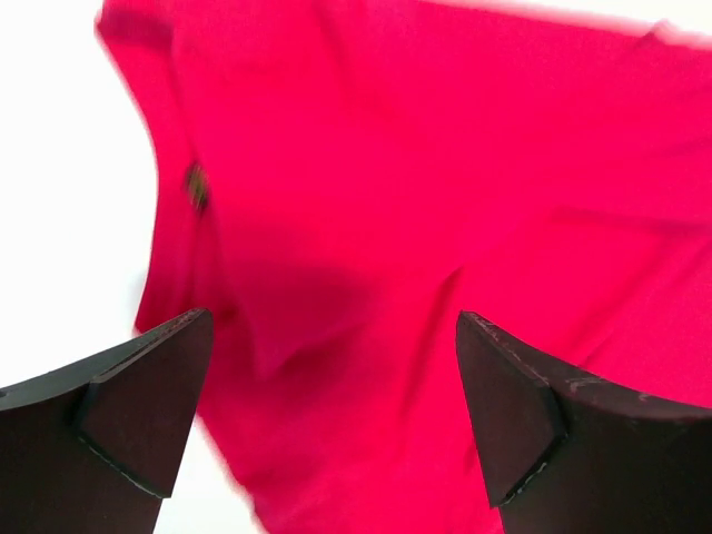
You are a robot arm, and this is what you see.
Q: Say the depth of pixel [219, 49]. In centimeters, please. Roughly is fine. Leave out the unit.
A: 21
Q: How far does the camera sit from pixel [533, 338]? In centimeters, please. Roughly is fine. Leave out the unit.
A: 29
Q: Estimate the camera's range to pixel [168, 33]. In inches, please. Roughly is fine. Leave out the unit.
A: 8
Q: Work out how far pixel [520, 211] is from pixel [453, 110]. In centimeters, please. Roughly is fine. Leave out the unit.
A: 7
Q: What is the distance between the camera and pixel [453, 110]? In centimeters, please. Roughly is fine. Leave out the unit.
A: 24
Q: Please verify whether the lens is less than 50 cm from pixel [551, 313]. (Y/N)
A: Y
